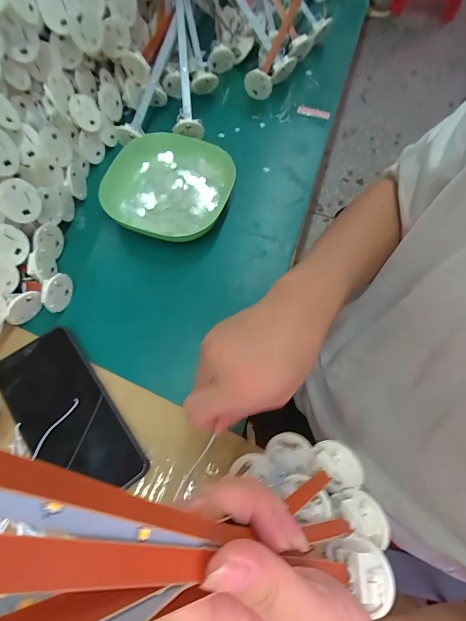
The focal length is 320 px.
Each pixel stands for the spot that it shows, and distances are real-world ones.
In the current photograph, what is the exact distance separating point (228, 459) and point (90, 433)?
0.400 ft

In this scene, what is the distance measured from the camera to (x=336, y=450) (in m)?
0.230

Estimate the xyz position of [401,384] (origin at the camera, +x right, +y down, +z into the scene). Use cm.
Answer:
(14.5, 6.4, 27.9)

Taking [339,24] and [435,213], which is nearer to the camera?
[435,213]

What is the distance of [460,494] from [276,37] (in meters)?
0.588

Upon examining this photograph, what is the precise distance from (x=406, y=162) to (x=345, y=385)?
0.224 m

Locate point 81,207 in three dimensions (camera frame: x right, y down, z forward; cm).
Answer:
(-18.4, -12.4, 37.9)

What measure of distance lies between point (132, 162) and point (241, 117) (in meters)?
0.169

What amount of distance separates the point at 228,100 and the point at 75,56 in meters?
0.200

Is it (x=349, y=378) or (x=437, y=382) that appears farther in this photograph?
(x=349, y=378)

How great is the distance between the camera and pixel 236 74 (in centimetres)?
49.7

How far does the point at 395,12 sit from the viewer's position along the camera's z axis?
2028 mm

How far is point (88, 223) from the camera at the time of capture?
1.210 ft

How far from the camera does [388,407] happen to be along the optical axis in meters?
0.300

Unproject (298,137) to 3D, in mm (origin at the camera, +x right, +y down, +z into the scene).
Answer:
(88, -235, 449)

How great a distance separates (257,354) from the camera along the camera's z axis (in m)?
0.223

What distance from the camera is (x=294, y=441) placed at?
0.847 feet

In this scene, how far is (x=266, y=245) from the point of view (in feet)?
1.225

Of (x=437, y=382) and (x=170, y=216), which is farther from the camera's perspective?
(x=170, y=216)

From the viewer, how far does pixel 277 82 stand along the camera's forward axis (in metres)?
0.481

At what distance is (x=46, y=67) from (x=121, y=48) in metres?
0.096

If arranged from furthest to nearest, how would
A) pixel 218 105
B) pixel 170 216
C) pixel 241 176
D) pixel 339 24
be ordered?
pixel 339 24 > pixel 218 105 > pixel 241 176 > pixel 170 216

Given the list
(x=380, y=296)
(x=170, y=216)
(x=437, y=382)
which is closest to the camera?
(x=437, y=382)
